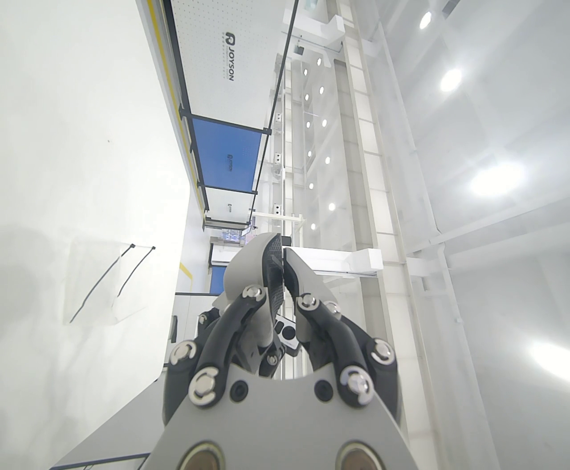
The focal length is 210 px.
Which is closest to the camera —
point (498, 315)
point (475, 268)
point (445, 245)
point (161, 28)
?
point (161, 28)

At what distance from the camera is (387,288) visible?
9.169 ft

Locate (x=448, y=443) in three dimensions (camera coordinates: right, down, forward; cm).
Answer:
(192.5, 225.6, 214.6)

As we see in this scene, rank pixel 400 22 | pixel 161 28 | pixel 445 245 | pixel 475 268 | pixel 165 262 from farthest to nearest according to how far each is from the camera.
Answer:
pixel 400 22 > pixel 445 245 > pixel 475 268 > pixel 161 28 > pixel 165 262

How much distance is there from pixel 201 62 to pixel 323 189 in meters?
3.674

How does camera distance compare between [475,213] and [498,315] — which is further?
[475,213]

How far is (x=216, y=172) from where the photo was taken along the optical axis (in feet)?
10.644

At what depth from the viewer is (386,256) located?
2.977 m

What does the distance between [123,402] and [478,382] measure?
304.6cm

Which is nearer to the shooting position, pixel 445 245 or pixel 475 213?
pixel 475 213

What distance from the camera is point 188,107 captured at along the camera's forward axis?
2.104m

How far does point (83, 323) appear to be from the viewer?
240 millimetres

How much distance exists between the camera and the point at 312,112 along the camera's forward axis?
5555mm

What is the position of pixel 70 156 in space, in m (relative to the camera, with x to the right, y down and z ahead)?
(-0.215, -0.093, 0.199)

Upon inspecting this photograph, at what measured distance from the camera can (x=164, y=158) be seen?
1.469ft

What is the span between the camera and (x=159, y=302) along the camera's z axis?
1.647 ft

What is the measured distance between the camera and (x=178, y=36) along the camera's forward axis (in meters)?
1.490

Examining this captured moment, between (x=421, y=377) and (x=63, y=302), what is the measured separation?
3.400m

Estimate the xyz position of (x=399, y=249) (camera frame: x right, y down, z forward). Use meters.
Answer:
(1.779, 0.028, 3.024)

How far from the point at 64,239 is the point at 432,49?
441.8 centimetres

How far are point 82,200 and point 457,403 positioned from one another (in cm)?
342.3

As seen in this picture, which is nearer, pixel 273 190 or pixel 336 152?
pixel 336 152

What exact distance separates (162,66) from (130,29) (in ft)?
6.389
